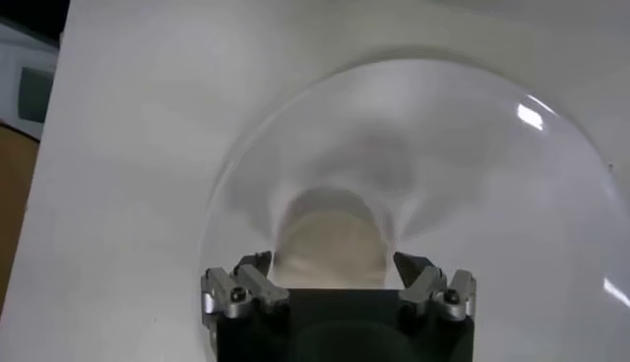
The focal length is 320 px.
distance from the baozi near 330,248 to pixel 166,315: 13.6 centimeters
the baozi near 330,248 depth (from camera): 24.7 centimeters
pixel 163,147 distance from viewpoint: 25.2 centimeters
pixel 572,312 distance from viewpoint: 24.8 centimeters
